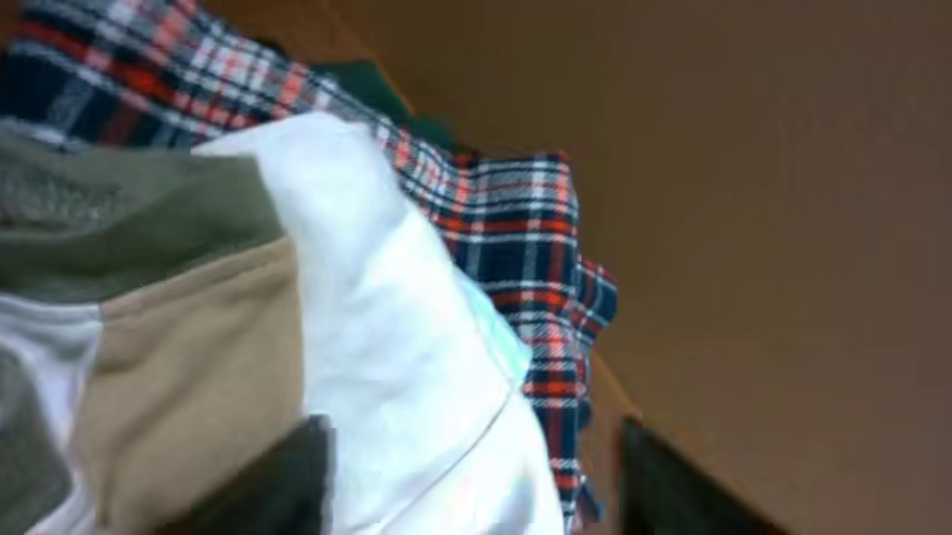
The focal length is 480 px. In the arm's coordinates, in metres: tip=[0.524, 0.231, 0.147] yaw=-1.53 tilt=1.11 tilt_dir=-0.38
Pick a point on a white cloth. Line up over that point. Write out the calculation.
White cloth: pixel (438, 433)
Where the gripper would land: (416, 452)
Offset right in the image ≈ 0.005 m
Offset up in the image ≈ 0.004 m
Image right, in the arm's axes = (cos(yaw), sin(yaw)) = (cos(-1.53), sin(-1.53)) = (0.041, -0.999)
Image up, in the arm's axes = (-sin(yaw), cos(yaw)) = (0.999, 0.041)
Move = offset right × image right + offset up × image up = 0.005 × (0.041, -0.999) + 0.004 × (0.999, 0.041) = (0.004, -0.005) m
Target = tip + move = (0.524, 0.231) + (0.004, -0.005) = (0.528, 0.226) m
Distance to move = √(0.004² + (-0.005)²) = 0.006 m
Already lined up (within 0.02 m)? 0.006 < 0.02, so yes
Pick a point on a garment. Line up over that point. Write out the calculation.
Garment: pixel (150, 79)
Where the gripper would land: (416, 452)
Offset right in the image ≈ -0.077 m
Offset up in the image ≈ 0.106 m
Image right, in the arm's axes = (cos(yaw), sin(yaw)) = (cos(-1.53), sin(-1.53)) = (0.041, -0.999)
Image up, in the arm's axes = (-sin(yaw), cos(yaw)) = (0.999, 0.041)
Move = offset right × image right + offset up × image up = -0.077 × (0.041, -0.999) + 0.106 × (0.999, 0.041) = (0.103, 0.081) m
Target = tip + move = (0.524, 0.231) + (0.103, 0.081) = (0.627, 0.312) m
Distance to move = √(0.103² + 0.081²) = 0.131 m
Already lined up (within 0.02 m)? 0.131 ≥ 0.02, so no
